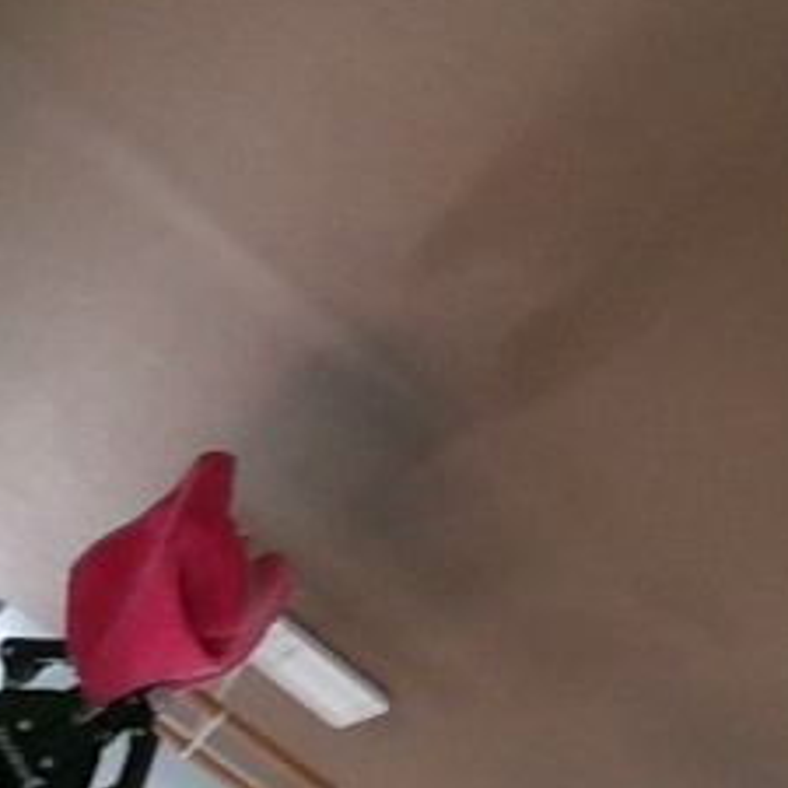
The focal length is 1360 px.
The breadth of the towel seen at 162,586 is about 12.0 cm.
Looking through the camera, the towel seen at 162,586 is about 72.4 cm away.
